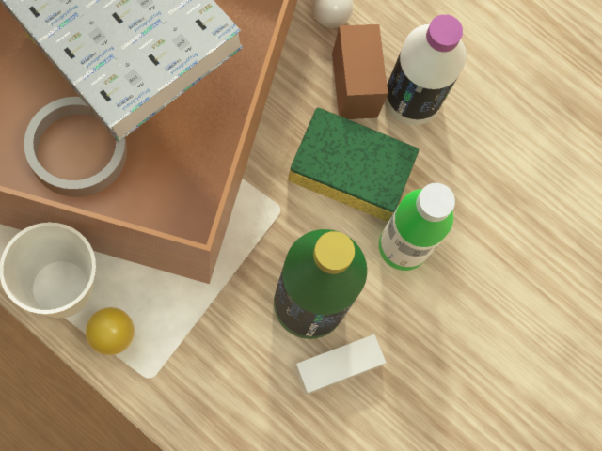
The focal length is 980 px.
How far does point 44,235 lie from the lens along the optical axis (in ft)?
2.806

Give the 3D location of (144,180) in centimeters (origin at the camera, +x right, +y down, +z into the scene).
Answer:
(-15.0, -4.3, 94.0)

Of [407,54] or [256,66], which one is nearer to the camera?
[407,54]

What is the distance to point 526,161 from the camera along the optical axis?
0.987 metres

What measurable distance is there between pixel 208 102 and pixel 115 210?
142 millimetres

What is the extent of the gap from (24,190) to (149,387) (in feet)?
0.724

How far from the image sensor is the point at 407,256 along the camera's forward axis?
893 millimetres

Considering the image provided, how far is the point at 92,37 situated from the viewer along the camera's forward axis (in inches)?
33.32

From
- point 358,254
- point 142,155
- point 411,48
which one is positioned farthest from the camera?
point 142,155

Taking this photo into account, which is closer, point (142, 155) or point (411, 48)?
point (411, 48)

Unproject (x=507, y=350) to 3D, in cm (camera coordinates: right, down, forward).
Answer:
(19.6, 11.9, 92.9)

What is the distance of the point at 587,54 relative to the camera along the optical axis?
1028 millimetres

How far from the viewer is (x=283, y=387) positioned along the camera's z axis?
90.0cm

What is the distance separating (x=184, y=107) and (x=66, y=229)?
0.629 feet

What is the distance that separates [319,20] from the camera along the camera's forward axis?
987mm

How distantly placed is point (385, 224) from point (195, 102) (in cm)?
22.1

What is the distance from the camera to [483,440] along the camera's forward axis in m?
0.904
